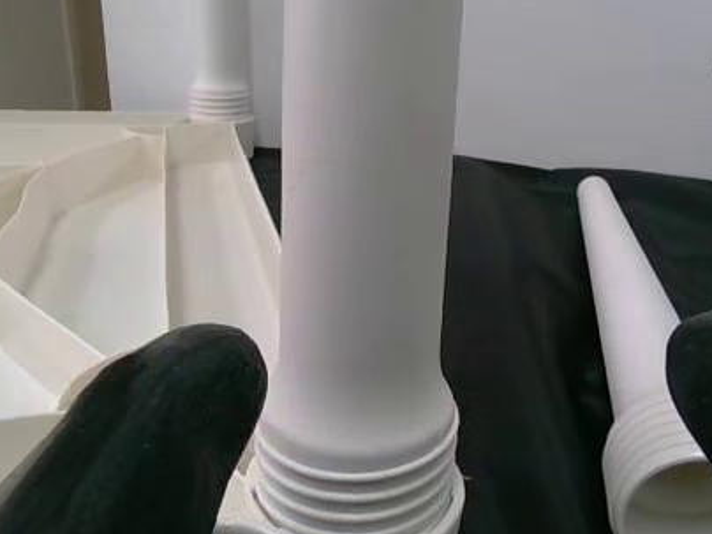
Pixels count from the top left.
Q1. What is the true 3D distance from point 89,189 to point 374,187 in millimetres?
A1. roughly 336 millimetres

Q2. From the camera, how far is point 640,288 in millimetres?
A2. roughly 292 millimetres

Q3. How far from the camera would you say point 87,460 is in millimetres?
A3. roughly 64 millimetres

Q4. Between point 89,189 and point 374,187, which is nearer the lens?
A4. point 374,187

Q5. how far away is point 378,407 from the camera in this shot
In millimetres, please.
A5. roughly 162 millimetres

Q6. What's the camera depth reading for point 311,430 in millimetres?
A6. roughly 161 millimetres

Q7. Between point 640,288 and point 378,407, what's the distance in millimetres?
A7. roughly 176 millimetres

Q8. What distance is there between point 311,430 and point 356,267 in millimetres?
A8. roughly 40 millimetres

